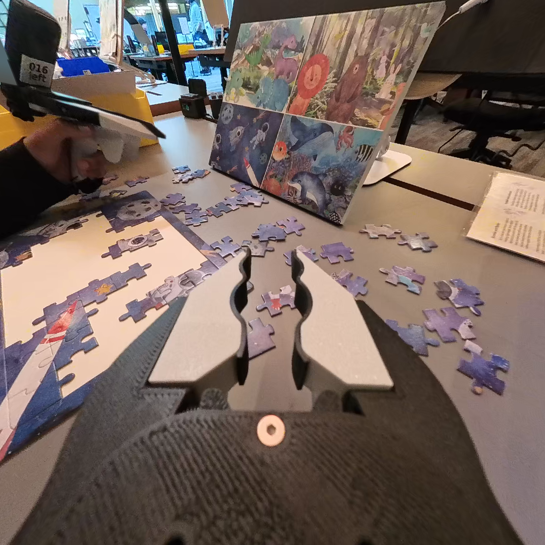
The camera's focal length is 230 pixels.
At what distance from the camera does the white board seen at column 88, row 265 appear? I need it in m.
Measured from the camera, the white board seen at column 88, row 265 is 0.270m away.
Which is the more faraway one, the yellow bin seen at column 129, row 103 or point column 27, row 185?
From the camera's viewpoint, the farther of the yellow bin seen at column 129, row 103 and point column 27, row 185 is the yellow bin seen at column 129, row 103.
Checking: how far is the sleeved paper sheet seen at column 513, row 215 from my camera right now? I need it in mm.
The camera sees the sleeved paper sheet seen at column 513, row 215 at a depth of 298mm.
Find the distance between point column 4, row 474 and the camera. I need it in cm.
The distance between the lens and point column 4, row 474 is 14.1cm.
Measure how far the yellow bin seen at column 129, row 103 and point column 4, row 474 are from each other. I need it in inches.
A string stretched from the yellow bin seen at column 129, row 103 to point column 4, row 474 would measure 24.1in.
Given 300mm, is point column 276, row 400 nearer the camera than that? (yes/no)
yes
